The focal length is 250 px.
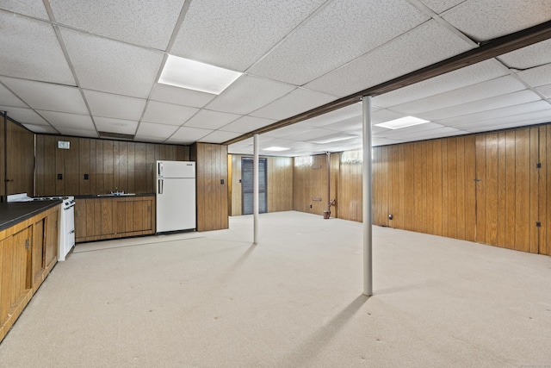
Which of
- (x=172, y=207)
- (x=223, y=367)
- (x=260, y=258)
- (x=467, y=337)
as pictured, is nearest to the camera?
(x=223, y=367)

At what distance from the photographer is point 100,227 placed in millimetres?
5094

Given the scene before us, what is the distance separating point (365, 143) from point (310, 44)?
4.36 ft

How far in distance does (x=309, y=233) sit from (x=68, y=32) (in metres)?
5.33

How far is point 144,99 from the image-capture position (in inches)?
122

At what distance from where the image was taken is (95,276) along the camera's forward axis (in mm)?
3318

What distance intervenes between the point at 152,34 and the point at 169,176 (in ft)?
14.6

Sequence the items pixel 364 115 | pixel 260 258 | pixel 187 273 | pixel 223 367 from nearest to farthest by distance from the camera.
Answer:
1. pixel 223 367
2. pixel 364 115
3. pixel 187 273
4. pixel 260 258

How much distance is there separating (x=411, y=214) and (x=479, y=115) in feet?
10.2

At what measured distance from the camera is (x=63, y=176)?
17.6 ft

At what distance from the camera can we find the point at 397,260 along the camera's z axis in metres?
3.98

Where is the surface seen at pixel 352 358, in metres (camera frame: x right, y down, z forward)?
(0.55, 1.25, 1.81)

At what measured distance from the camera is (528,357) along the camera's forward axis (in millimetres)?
1821

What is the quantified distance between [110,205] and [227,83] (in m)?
4.12

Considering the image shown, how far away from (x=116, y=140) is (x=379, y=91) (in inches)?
228

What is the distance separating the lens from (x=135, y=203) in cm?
547

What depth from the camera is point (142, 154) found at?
6285 millimetres

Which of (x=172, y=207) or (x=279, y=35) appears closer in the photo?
(x=279, y=35)

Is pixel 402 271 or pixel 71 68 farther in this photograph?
pixel 402 271

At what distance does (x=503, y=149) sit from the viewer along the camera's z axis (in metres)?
4.80

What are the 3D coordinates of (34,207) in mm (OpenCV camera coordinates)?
(-2841, 274, 2984)

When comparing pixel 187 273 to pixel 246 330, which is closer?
pixel 246 330

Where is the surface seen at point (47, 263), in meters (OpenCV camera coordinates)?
(-2.93, 1.02, 3.26)
